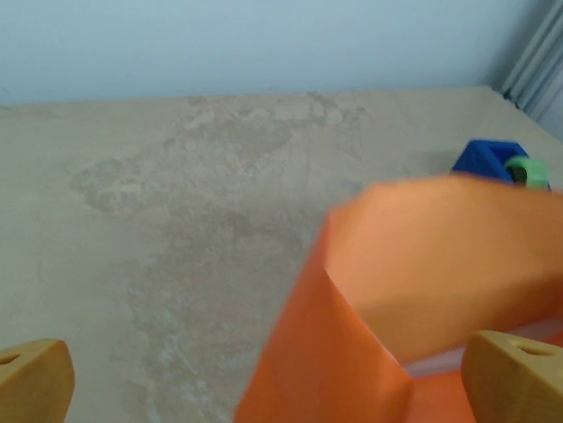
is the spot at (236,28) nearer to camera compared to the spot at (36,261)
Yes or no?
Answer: No.
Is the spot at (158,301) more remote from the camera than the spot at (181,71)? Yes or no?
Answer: No.
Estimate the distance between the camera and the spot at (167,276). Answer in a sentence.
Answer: That's 31.8 cm.
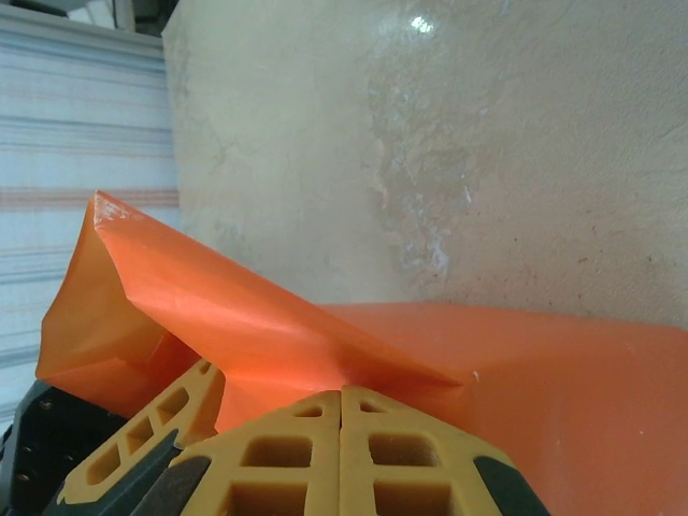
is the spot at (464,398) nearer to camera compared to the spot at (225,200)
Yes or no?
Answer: Yes.
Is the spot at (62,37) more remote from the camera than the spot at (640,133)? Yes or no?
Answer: Yes.
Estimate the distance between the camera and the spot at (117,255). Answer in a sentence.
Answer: That's 9.3 cm.
